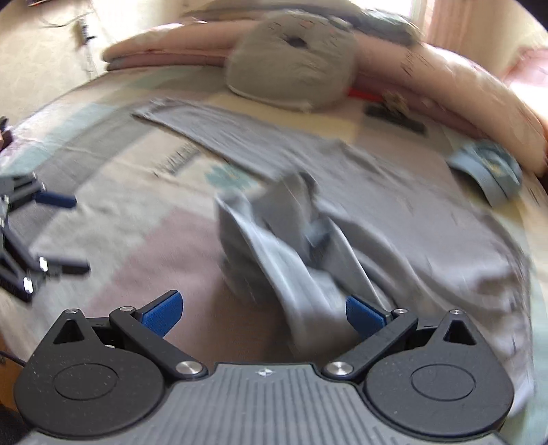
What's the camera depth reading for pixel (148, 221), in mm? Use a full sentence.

The range from the camera to pixel (148, 221) is 283 millimeters.

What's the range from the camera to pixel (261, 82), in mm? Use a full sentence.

The depth at pixel (261, 82) is 499 millimeters.

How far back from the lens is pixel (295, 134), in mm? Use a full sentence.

Pixel (295, 134) has a depth from the camera of 428 millimeters.

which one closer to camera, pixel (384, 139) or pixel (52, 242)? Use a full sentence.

Between pixel (384, 139) and pixel (52, 242), the one closer to the camera is pixel (52, 242).

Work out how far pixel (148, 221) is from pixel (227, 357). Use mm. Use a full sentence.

Pixel (148, 221) and pixel (227, 357) are 185 millimeters apart.

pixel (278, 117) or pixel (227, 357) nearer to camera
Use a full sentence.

Between pixel (227, 357) and pixel (278, 117), the nearer to the camera turns out to be pixel (227, 357).

